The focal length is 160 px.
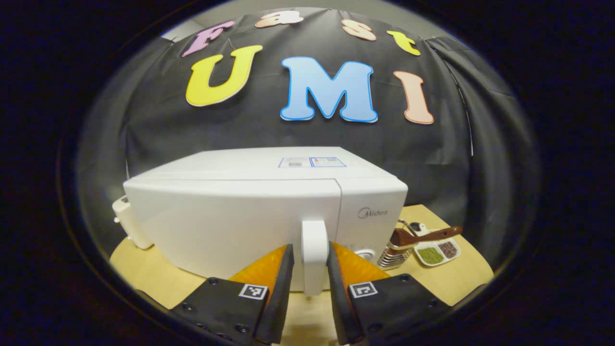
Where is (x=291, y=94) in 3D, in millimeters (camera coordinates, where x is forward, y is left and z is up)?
(471, 54, 325)

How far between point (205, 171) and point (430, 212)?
2.389 feet

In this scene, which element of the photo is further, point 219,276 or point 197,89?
point 197,89

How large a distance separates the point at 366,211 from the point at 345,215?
0.073 feet

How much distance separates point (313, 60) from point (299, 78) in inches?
4.31

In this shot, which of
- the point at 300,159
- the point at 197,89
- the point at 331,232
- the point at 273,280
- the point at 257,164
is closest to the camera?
the point at 273,280

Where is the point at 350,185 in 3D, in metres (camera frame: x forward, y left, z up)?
(0.135, -0.039, -0.009)

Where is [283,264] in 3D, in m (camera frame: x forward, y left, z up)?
(0.098, 0.018, -0.076)

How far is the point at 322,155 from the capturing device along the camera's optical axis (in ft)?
0.894

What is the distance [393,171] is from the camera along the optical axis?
553 millimetres

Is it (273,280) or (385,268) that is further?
(385,268)

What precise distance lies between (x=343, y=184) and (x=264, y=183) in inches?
2.80

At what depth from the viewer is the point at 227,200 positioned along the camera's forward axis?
0.393 ft

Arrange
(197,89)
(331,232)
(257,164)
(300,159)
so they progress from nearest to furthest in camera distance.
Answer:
(331,232)
(257,164)
(300,159)
(197,89)

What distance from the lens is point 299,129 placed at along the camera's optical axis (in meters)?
0.519

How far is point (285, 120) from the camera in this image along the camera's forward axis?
50.5 centimetres

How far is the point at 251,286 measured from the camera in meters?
0.064

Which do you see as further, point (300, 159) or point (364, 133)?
point (364, 133)

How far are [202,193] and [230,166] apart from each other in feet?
0.266

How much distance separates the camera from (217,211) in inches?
4.84

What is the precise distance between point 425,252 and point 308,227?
397 millimetres

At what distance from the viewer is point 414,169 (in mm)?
541

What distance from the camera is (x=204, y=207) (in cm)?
12.1
